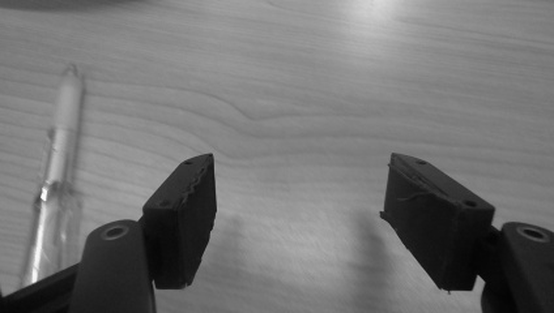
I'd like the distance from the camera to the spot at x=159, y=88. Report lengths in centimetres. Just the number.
16.2
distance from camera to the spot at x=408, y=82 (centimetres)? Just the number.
16.0
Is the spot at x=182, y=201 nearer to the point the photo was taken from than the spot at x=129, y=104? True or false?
true
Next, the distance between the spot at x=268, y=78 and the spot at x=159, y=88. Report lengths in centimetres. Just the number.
6.3
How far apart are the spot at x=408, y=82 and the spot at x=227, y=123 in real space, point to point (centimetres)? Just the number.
10.3
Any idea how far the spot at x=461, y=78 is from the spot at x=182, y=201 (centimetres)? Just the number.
16.7
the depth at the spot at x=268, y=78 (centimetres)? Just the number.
16.4
